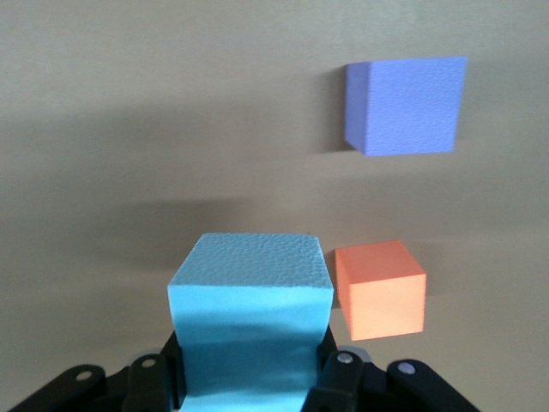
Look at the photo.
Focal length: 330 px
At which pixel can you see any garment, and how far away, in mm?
I can't tell, because I don't see any garment.
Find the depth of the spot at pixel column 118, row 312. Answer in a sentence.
In this image, the depth of the spot at pixel column 118, row 312 is roughly 331 mm.
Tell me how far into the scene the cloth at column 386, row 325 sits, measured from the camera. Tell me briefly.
I can't find the cloth in this picture.
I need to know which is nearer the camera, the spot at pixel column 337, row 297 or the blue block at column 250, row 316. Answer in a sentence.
The nearer to the camera, of the spot at pixel column 337, row 297 and the blue block at column 250, row 316, is the blue block at column 250, row 316.
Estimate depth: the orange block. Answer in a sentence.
The camera is separated from the orange block by 268 mm.
